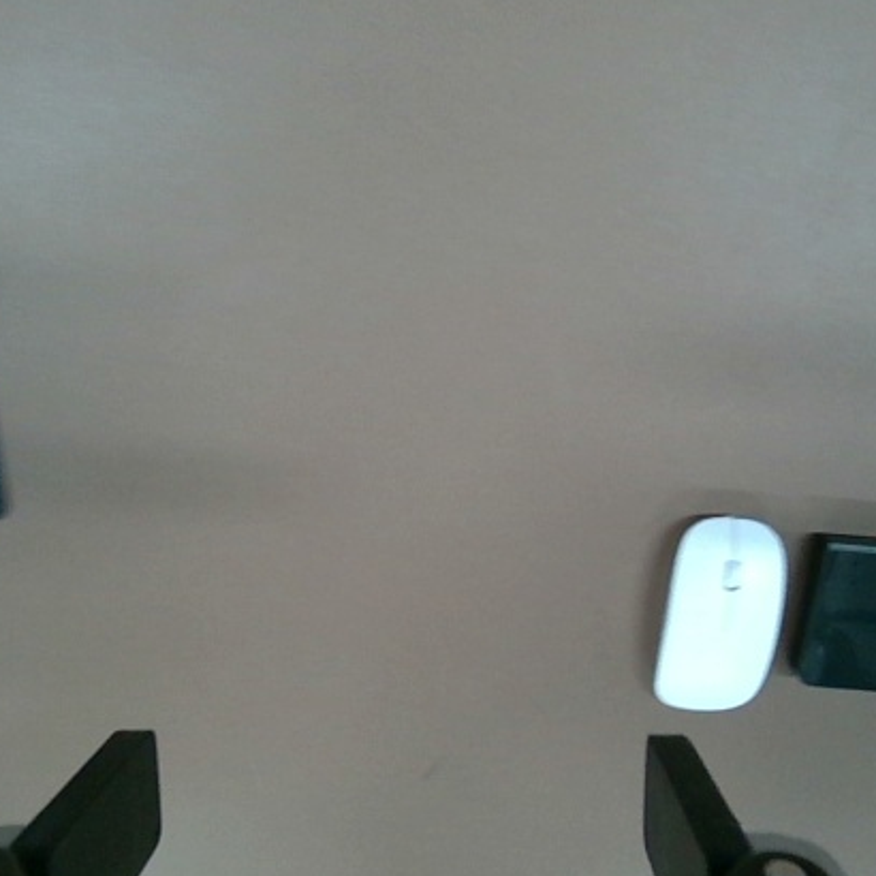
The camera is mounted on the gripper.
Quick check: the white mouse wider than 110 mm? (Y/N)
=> N
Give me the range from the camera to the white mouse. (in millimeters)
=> Around 423 mm.
